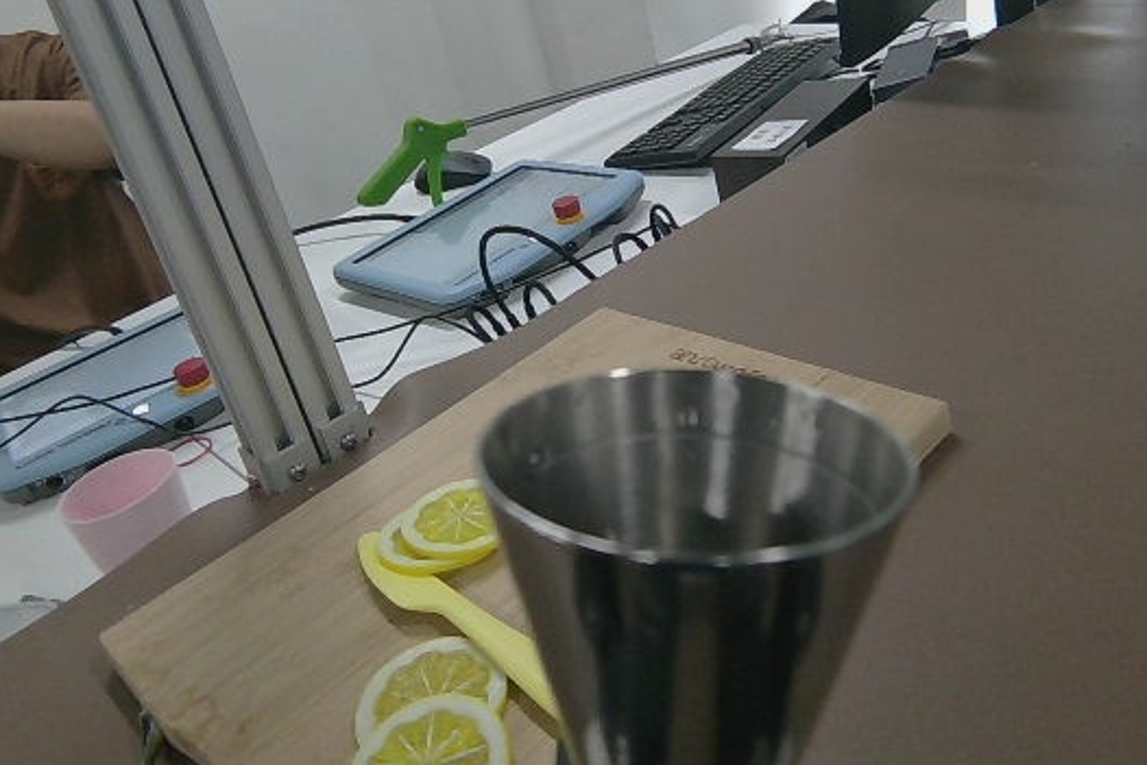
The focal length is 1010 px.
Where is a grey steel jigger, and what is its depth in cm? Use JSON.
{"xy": [694, 519], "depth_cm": 21.1}
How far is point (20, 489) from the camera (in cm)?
82.1
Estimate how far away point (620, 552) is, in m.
0.15
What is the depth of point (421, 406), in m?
0.60
